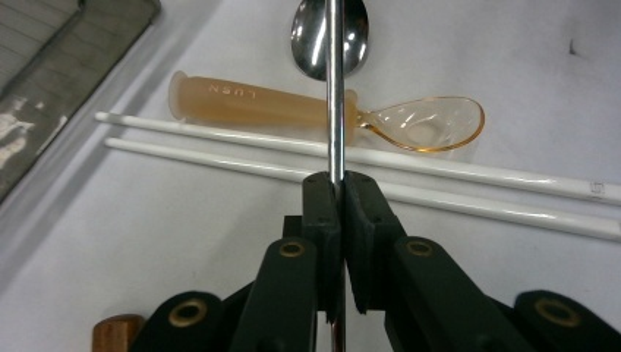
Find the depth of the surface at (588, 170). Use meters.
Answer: around 0.136 m
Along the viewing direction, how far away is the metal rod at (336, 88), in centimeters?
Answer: around 9.9 cm
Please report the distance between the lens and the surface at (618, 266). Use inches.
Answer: around 4.8 in
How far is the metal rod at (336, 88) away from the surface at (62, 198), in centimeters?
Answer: around 12.6 cm
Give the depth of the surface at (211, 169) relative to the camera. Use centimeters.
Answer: around 13.9 cm
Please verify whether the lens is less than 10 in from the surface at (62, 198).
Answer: yep
